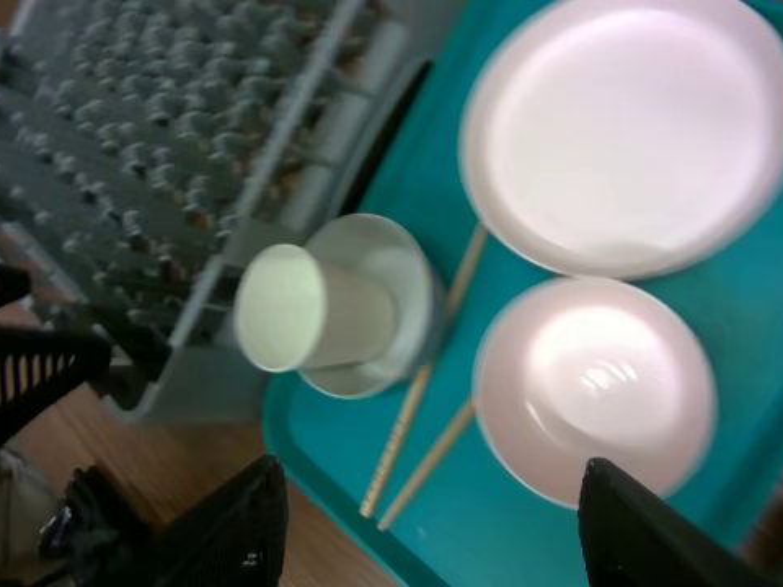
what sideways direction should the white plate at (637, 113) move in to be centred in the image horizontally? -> Left
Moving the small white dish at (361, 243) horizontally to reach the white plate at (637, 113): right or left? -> Right
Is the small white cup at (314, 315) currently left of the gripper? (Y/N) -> Y
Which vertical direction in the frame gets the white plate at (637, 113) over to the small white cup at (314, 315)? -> Down
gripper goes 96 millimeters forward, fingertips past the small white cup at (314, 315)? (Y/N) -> N
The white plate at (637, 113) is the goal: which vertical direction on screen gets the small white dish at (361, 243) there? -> Up
